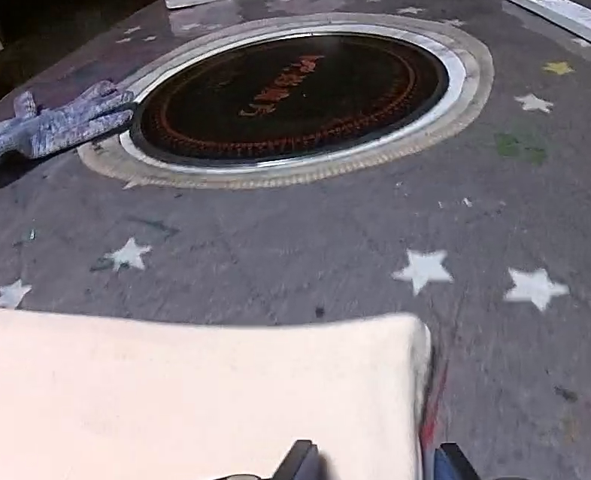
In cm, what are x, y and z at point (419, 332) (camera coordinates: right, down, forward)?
(4.4, 3.2, 19.1)

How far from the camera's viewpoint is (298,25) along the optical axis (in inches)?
20.82

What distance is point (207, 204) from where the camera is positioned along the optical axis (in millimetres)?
296

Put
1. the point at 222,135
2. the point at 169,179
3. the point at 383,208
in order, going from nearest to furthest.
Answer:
the point at 383,208 < the point at 169,179 < the point at 222,135

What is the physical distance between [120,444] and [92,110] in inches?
12.14

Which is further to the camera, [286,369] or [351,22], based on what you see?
[351,22]

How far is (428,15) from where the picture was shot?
0.51 meters

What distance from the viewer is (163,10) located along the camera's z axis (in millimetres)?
682

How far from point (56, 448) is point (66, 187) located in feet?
0.67

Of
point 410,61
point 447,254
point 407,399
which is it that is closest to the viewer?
point 407,399

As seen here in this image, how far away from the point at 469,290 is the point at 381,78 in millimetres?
230

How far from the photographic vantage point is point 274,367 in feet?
0.63

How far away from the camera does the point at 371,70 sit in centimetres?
41.6

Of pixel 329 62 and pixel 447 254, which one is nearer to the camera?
pixel 447 254

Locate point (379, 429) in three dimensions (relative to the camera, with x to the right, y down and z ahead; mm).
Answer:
(25, 58, 164)

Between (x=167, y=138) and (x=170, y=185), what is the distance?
0.235ft

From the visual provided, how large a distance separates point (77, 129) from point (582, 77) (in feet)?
1.24

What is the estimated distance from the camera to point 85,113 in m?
0.41

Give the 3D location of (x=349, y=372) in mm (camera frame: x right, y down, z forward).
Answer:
(18, 44, 183)

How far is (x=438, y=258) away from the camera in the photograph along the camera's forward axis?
0.23 metres

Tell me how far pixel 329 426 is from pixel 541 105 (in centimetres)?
26.7

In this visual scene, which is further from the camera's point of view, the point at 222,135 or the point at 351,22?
the point at 351,22

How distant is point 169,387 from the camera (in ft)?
0.64
